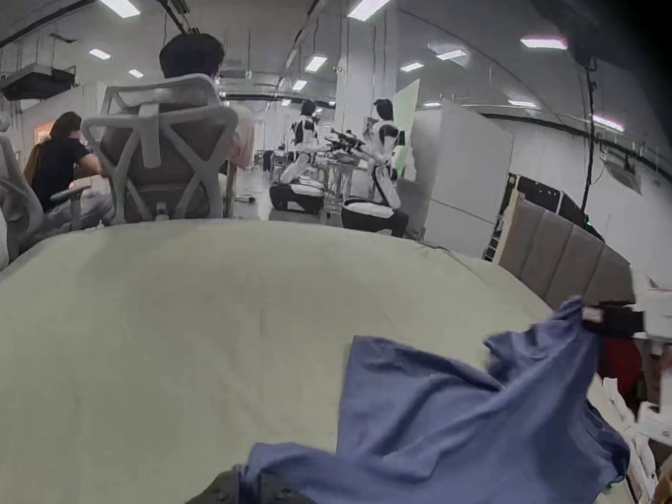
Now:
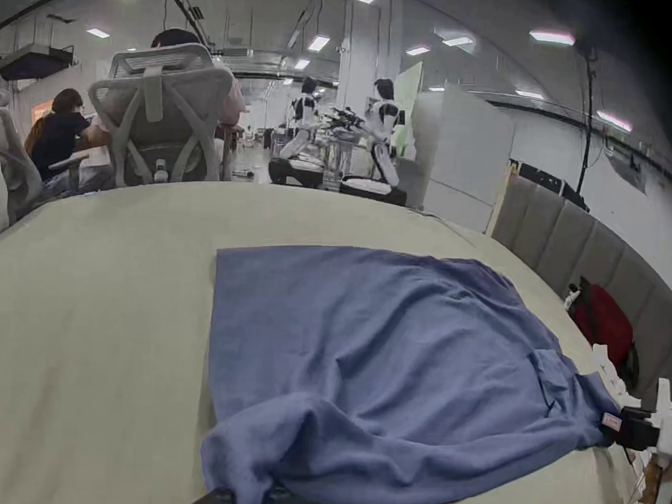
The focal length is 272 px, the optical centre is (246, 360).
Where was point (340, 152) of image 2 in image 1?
[340, 175]
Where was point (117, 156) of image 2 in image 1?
[117, 193]
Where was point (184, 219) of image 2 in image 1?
[191, 272]
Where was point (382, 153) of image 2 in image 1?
[383, 176]
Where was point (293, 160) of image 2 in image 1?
[294, 184]
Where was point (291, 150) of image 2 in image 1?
[292, 174]
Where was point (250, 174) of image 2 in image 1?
[252, 200]
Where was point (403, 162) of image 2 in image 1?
[403, 183]
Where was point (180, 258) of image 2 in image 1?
[191, 331]
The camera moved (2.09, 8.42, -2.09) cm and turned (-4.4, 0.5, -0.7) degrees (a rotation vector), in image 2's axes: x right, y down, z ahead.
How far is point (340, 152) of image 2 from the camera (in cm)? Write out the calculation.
Same point in image 1: (340, 175)
Lens distortion: too large to triangulate
Depth by eye ≈ 277.7 cm
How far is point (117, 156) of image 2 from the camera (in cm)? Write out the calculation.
Same point in image 1: (117, 193)
Lens distortion: too large to triangulate
Depth by eye ≈ 81.3 cm
